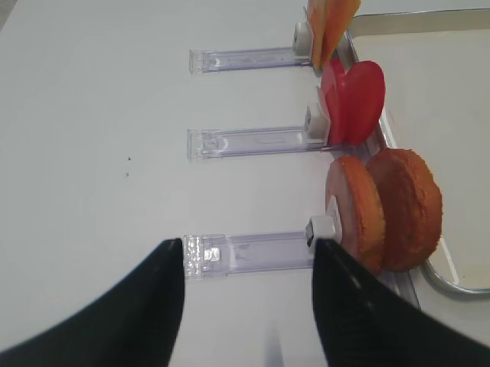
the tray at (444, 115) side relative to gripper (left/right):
right
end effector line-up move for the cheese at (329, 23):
0.096 m right, then 0.065 m up
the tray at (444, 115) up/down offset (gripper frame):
0.030 m down
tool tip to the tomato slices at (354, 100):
0.260 m
